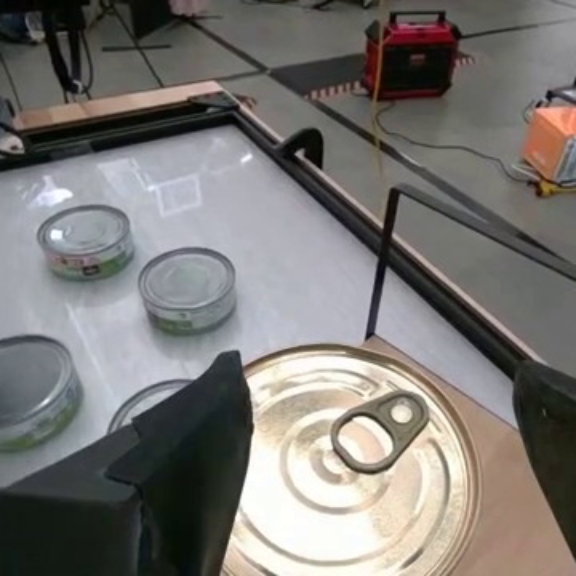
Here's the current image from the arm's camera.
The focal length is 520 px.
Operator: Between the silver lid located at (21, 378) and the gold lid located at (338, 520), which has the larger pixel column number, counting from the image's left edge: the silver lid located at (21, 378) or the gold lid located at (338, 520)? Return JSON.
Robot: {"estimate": "the gold lid"}
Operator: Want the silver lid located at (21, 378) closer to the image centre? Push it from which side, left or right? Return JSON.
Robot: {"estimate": "left"}
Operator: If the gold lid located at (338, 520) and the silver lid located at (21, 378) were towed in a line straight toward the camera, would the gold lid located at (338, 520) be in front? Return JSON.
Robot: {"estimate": "yes"}
